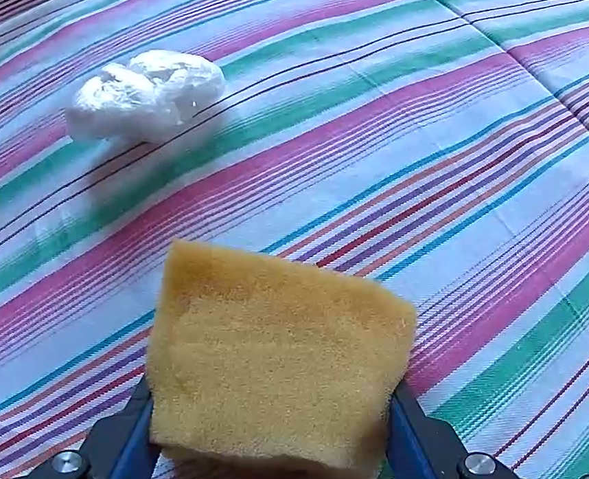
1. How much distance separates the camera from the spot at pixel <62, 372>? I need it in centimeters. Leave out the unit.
12.8
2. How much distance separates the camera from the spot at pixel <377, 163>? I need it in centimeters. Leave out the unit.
16.8
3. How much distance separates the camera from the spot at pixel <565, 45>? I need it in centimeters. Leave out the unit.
22.1
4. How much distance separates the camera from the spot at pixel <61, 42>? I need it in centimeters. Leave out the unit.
22.3
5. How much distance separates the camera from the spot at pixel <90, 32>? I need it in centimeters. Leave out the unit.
22.6
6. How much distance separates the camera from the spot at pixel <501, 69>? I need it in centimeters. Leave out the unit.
20.2
